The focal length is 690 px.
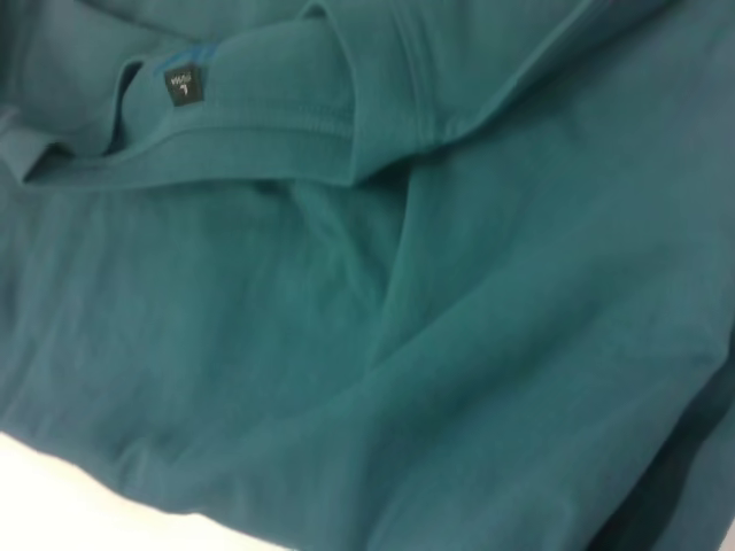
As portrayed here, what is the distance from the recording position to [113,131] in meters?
0.327

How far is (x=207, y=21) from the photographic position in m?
0.321

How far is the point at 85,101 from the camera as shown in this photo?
343 mm

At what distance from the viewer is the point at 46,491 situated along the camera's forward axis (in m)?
0.312

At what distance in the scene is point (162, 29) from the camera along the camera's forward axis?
0.334 metres

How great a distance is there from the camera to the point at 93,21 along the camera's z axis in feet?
1.148

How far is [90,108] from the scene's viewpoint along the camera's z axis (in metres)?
0.341

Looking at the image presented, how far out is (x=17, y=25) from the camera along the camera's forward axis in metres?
0.372

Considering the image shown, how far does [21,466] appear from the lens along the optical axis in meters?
0.322
